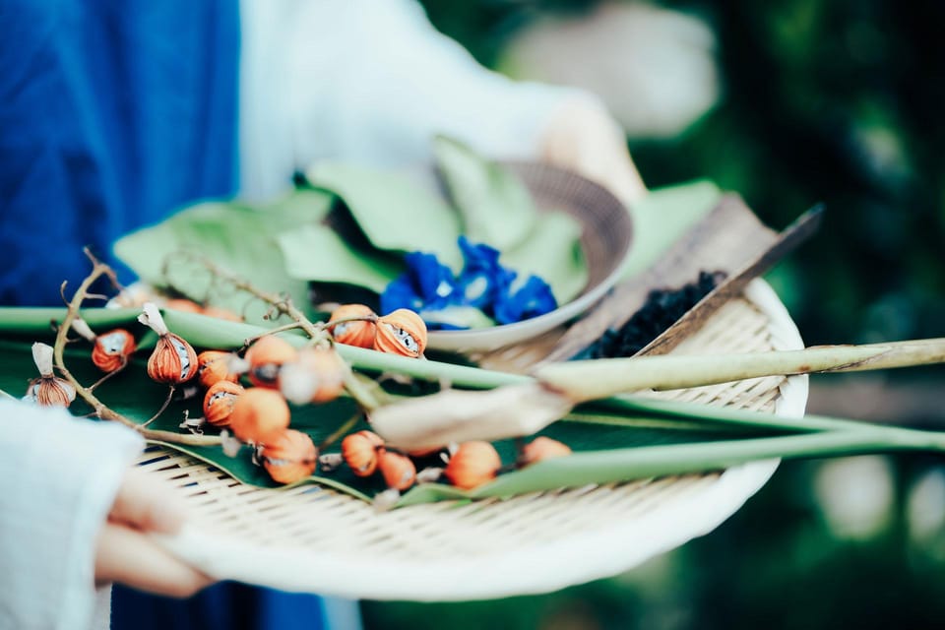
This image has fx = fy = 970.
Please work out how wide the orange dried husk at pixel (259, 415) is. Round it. 2 cm
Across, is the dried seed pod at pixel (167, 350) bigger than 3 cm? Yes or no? no
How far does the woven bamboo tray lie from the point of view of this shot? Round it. 31 cm
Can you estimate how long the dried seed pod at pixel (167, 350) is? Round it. 3 cm
